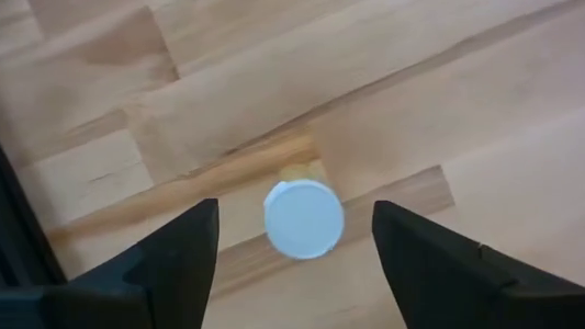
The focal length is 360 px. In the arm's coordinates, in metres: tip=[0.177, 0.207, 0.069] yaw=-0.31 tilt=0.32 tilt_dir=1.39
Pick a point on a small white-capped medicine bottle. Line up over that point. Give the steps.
Small white-capped medicine bottle: at (303, 218)
Spot straight below the gripper: (297, 209)
Error right in the picture ≈ 0.002 m
Error up in the picture ≈ -0.004 m
Picture right, in the arm's axes = (cos(yaw), sin(yaw)) = (cos(-0.31), sin(-0.31)) = (0.952, -0.305)
Picture up, in the arm's axes = (-sin(yaw), cos(yaw)) = (0.305, 0.952)
Move = error right · picture right + error up · picture up = 0.002 · (0.952, -0.305) + (-0.004) · (0.305, 0.952) = (0.001, -0.004) m
New position = tip + move = (0.177, 0.207) + (0.001, -0.004) = (0.178, 0.203) m
Distance to move = √(0.001² + (-0.004)²) = 0.004 m
Lined up to begin with (within 0.02 m)? 0.004 < 0.02, so yes
